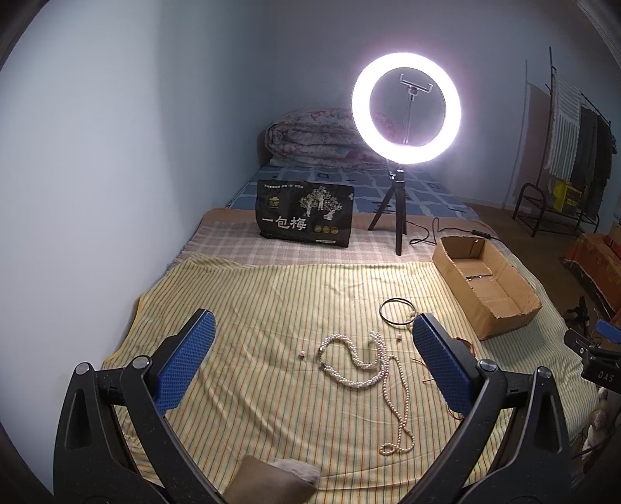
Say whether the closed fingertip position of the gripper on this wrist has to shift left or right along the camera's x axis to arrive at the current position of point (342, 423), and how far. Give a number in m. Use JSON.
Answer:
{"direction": "right", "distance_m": 0.040}

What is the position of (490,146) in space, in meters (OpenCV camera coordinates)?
(1.538, -0.850, 1.504)

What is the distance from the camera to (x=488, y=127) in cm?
141.8

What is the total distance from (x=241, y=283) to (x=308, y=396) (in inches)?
10.07

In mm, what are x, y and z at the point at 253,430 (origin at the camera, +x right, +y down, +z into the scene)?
(-72, 232, 227)

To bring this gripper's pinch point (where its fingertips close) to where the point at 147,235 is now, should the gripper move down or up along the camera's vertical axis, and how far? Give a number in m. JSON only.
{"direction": "up", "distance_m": 0.054}

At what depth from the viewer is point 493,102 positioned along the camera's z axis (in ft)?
4.215

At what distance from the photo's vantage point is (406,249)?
0.578 metres

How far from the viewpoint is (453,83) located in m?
0.373

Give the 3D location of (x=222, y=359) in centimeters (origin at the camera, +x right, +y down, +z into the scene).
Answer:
(-13.3, 17.2, 31.1)

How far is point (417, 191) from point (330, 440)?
3.424ft

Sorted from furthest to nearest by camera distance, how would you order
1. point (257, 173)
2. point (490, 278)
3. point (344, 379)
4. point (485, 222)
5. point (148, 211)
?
point (485, 222) > point (257, 173) > point (490, 278) > point (148, 211) > point (344, 379)

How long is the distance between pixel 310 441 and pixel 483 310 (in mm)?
335

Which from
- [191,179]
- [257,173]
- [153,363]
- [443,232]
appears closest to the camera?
[153,363]

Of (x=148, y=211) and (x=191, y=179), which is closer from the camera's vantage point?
(x=148, y=211)

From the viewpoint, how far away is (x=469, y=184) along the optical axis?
172.6 cm

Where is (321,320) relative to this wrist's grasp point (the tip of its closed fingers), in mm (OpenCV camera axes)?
(18, 92, 256)

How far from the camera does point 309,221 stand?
56.3 cm

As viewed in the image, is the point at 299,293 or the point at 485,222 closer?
the point at 299,293

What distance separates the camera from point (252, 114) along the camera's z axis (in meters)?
1.042

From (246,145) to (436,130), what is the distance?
829 mm

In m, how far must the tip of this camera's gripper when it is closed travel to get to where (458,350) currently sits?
0.081

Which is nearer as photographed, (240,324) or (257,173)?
(240,324)

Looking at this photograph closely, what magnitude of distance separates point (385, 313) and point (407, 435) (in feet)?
0.725

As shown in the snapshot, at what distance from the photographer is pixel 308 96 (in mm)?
1391

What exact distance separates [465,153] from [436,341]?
6.880 ft

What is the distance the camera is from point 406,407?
0.249 m
